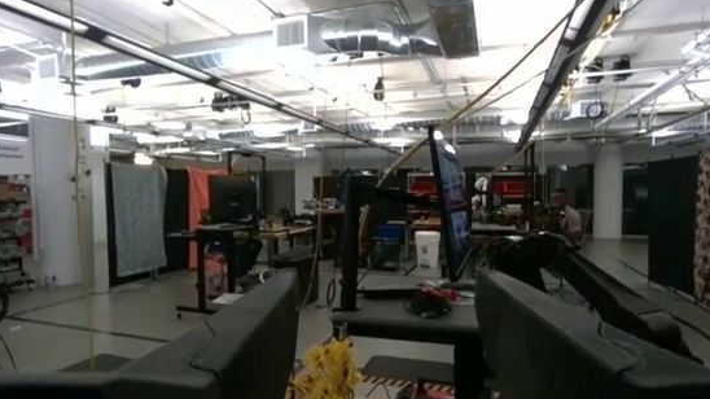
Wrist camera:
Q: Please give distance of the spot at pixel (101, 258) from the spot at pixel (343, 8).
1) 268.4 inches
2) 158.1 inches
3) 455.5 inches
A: 2)
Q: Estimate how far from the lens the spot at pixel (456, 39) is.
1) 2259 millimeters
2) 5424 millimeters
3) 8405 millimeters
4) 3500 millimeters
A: 4)
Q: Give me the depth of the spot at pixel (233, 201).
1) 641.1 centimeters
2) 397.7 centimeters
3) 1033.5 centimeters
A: 2)
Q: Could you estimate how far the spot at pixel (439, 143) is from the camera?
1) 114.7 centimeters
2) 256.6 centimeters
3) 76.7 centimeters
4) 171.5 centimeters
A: 1)
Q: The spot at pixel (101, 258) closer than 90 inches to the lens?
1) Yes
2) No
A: 2)
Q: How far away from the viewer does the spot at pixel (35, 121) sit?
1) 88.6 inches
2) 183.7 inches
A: 2)
